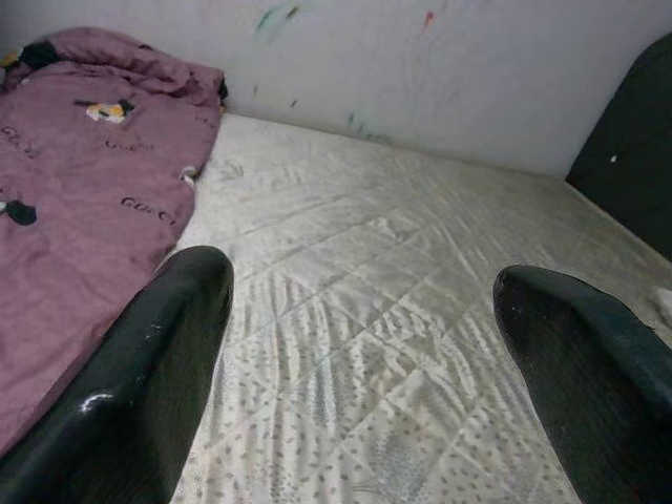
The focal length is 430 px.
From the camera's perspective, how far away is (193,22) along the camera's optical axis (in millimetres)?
1138

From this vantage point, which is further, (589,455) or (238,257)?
(238,257)

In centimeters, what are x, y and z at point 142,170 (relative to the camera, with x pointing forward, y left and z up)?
(81.0, 37.3, 15.3)

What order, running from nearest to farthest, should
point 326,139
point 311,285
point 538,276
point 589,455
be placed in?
point 589,455 → point 538,276 → point 311,285 → point 326,139

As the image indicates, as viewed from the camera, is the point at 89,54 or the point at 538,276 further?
the point at 89,54

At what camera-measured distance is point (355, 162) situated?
3.906ft

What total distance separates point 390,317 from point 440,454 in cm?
22.8

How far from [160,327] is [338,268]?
0.689 metres

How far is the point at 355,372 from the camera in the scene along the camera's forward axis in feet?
1.876

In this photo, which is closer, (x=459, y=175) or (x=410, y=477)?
(x=410, y=477)

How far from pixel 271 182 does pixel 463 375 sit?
1.922 ft

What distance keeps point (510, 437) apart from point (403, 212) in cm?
57.1

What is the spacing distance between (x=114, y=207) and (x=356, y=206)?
0.491 meters

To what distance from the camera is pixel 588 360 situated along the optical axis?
69 mm

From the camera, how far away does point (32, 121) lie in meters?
0.852

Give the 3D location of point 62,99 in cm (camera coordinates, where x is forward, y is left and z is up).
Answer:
(97.3, 63.0, 34.6)

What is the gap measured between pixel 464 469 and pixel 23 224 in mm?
681

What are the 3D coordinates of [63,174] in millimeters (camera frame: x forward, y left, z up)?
(739, 476, 132)

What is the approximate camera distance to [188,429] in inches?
3.12

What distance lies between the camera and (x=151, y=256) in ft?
2.062

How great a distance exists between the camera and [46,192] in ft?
2.260

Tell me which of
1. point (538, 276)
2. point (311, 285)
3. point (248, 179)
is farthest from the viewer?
point (248, 179)

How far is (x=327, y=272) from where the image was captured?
0.738 metres
